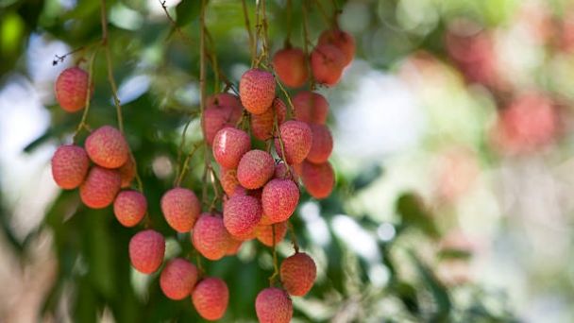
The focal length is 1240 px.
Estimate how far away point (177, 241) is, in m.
1.388
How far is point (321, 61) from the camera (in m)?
1.106
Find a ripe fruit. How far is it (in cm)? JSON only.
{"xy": [257, 91], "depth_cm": 93.8}
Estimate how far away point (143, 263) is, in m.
1.052
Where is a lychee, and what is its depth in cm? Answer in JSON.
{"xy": [146, 251], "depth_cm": 105.2}
